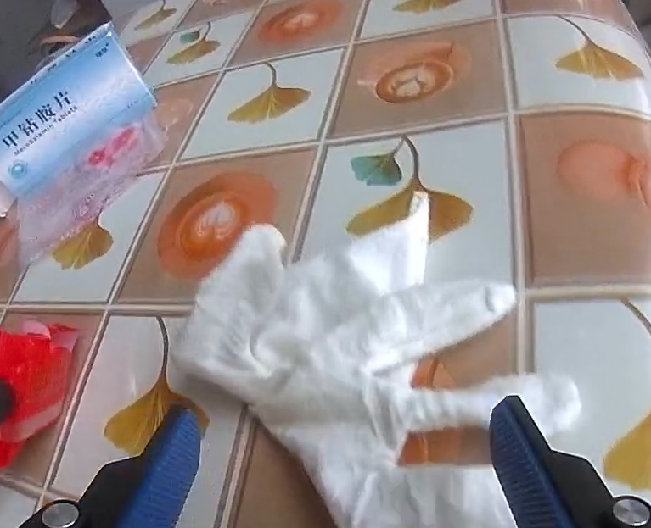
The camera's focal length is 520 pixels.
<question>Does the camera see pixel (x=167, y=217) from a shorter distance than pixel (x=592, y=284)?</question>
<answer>No.</answer>
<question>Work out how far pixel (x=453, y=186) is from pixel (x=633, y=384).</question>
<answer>About 0.12 meters.</answer>
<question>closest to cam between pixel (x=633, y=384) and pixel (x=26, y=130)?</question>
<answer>Pixel (x=633, y=384).</answer>
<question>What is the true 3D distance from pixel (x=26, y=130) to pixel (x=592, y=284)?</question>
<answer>About 0.36 meters.</answer>
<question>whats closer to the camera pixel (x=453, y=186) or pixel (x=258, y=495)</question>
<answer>Pixel (x=258, y=495).</answer>
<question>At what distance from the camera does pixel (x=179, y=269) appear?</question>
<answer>About 0.25 meters.</answer>
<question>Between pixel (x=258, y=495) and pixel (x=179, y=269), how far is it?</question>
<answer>About 0.12 meters.</answer>
